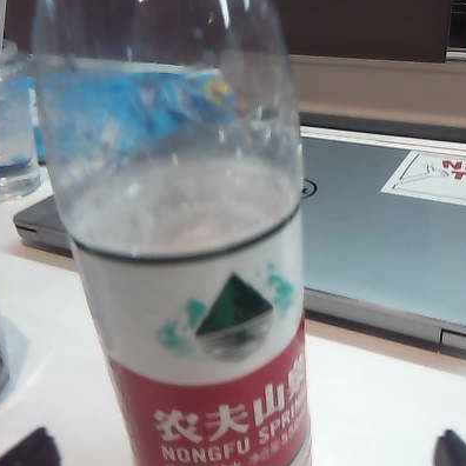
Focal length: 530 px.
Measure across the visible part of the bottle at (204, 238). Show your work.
True size ≈ 5.6 cm
Opposite edges: (73, 249), (298, 231)
Size in the image = √((298 − 73)² + (249 − 231)²) = 226 px
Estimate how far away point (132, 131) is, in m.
0.114
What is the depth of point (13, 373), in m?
0.267
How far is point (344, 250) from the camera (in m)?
0.320
